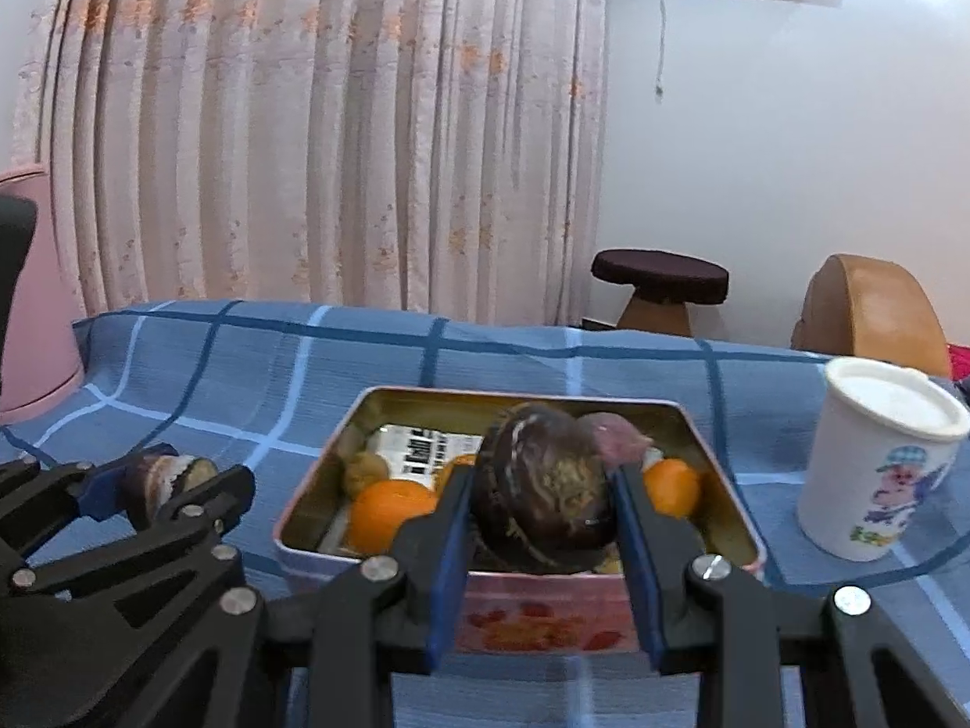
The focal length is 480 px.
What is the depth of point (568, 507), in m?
0.102
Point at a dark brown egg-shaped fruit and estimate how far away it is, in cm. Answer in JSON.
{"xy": [540, 501], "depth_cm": 10.1}
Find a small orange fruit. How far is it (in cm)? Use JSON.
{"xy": [384, 505], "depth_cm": 20.0}
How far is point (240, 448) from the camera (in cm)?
27.9
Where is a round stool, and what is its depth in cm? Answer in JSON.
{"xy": [666, 283], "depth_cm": 192.2}
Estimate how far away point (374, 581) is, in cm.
7.2
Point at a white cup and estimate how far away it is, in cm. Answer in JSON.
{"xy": [892, 431], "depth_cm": 18.4}
